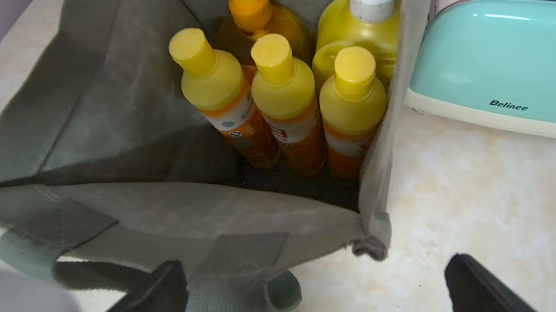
**When a scanner sweeps this picture from top to bottom, does it reach the yellow pump bottle at pixel (x=259, y=18) later than the big yellow bottle at pixel (x=215, y=85)?**
No.

**After mirroring the image left-to-right, on which side of the gripper, left or right, would the yellow pump bottle at pixel (x=259, y=18) sit?**
Right.

